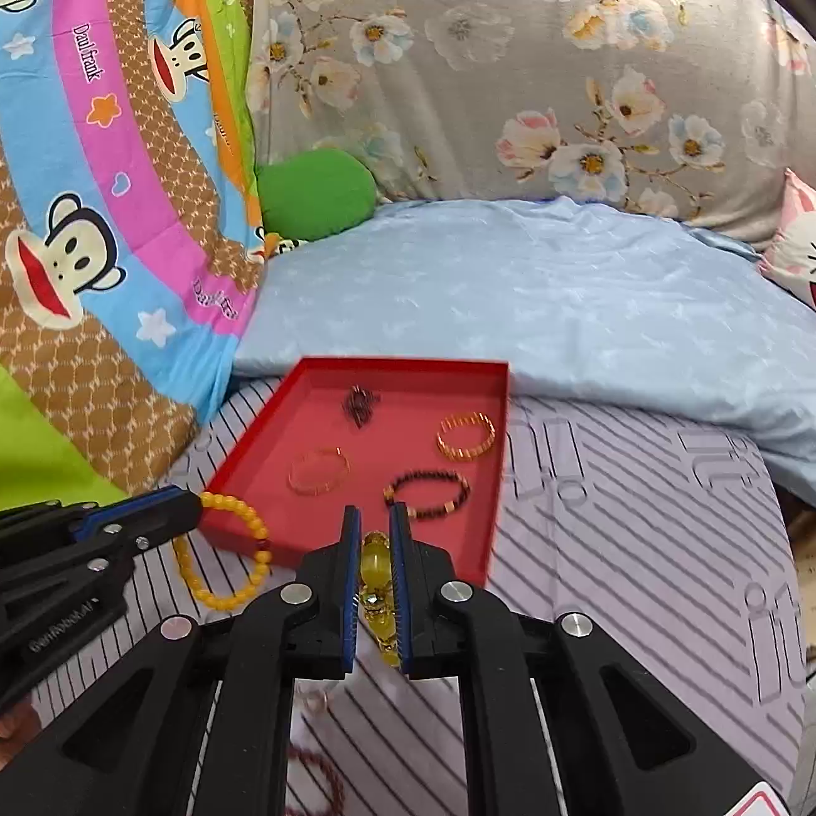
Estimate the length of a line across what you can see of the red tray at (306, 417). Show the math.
Physical size ≈ 25.2 cm
Edges: (232, 449), (501, 475)
Apparent size = sqrt((501 - 232)^2 + (475 - 449)^2) = 270 px
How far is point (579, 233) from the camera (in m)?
0.731
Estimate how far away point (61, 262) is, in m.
0.379
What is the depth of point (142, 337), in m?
0.460
